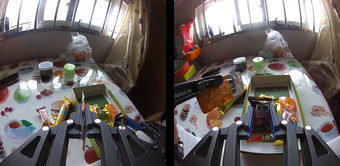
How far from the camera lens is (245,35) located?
1.815ft

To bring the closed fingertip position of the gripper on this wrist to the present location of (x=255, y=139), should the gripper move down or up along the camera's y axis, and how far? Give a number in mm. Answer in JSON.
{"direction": "down", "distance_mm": 87}

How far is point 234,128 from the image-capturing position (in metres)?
0.065

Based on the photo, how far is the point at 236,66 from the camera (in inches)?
16.40

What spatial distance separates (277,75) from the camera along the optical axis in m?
0.278

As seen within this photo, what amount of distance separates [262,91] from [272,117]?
0.193m

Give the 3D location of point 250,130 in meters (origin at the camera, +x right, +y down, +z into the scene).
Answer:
(-0.008, 0.048, 0.070)

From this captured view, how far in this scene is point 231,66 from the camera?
0.503 metres

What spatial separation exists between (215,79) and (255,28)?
59.0 centimetres

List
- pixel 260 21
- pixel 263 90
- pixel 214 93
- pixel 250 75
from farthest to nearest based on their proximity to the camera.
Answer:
1. pixel 260 21
2. pixel 250 75
3. pixel 263 90
4. pixel 214 93

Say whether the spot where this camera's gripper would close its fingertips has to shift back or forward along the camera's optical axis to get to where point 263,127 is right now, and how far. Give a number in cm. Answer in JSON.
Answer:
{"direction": "back", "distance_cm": 3.3}

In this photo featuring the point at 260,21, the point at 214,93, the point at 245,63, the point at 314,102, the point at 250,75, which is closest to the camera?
the point at 214,93

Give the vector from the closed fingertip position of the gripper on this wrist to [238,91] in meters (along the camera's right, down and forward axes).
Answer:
(-0.047, -0.026, 0.041)

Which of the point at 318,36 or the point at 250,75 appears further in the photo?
the point at 318,36

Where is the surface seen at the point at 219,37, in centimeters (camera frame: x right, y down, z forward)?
(-34.9, -42.1, 56.8)

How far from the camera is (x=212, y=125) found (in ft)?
0.635

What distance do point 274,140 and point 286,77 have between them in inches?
8.53

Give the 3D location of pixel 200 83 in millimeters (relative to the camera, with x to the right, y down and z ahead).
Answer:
(-69, 0, 77)

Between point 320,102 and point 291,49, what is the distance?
0.530m

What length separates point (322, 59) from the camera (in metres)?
0.477

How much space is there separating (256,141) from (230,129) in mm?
127

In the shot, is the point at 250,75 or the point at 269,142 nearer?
the point at 269,142

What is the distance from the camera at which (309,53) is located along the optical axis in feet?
1.829

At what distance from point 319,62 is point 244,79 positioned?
22.15 inches

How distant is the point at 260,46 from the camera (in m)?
0.592

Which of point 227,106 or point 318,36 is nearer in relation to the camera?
point 227,106

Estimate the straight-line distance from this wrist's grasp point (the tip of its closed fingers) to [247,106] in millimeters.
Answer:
100
